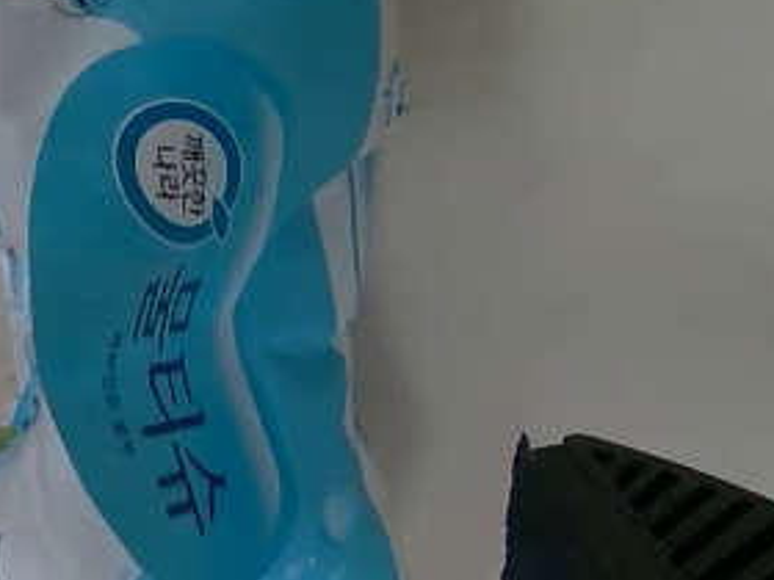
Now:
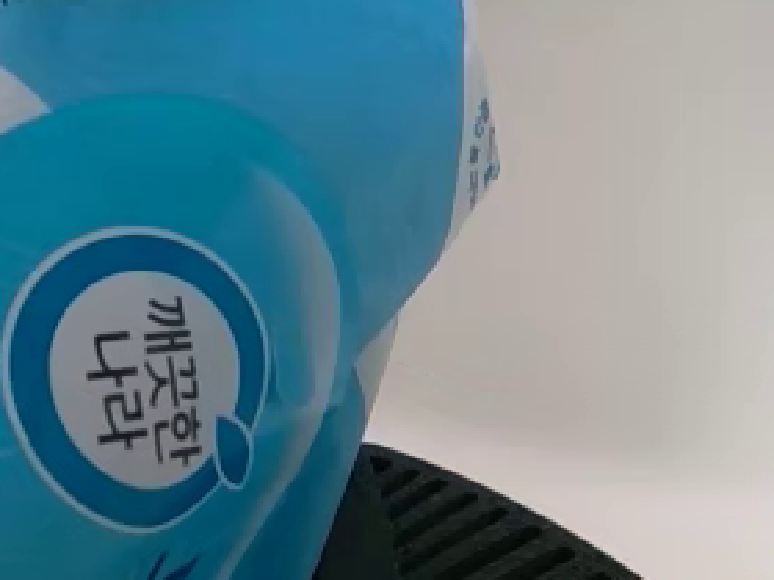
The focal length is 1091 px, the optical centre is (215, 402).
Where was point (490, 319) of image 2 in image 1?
out of view
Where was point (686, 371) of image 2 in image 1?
out of view
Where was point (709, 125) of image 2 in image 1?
out of view
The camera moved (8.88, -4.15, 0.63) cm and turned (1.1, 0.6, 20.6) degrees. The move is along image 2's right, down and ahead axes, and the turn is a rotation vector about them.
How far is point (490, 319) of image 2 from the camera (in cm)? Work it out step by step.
In image 1: out of view, so can't triangulate
Depth ≈ 20.6 cm
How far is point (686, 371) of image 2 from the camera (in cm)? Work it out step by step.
In image 1: out of view, so can't triangulate
Depth ≈ 21.0 cm
